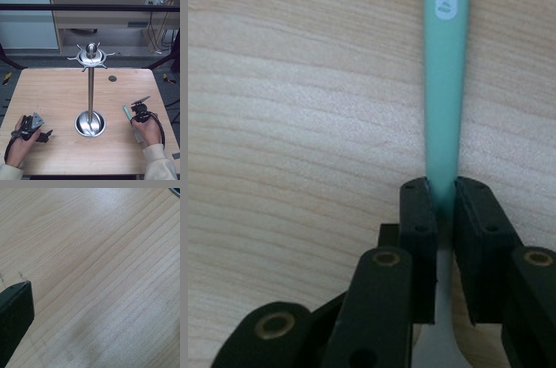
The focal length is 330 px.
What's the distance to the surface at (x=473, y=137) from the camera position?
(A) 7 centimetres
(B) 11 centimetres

B

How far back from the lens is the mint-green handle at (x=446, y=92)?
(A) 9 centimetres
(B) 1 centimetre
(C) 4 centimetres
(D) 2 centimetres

A

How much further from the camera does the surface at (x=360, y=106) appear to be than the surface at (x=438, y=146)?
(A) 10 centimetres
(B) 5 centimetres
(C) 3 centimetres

C

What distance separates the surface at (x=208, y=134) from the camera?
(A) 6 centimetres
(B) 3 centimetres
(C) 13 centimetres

C

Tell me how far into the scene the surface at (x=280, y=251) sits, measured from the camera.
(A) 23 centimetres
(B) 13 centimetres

B

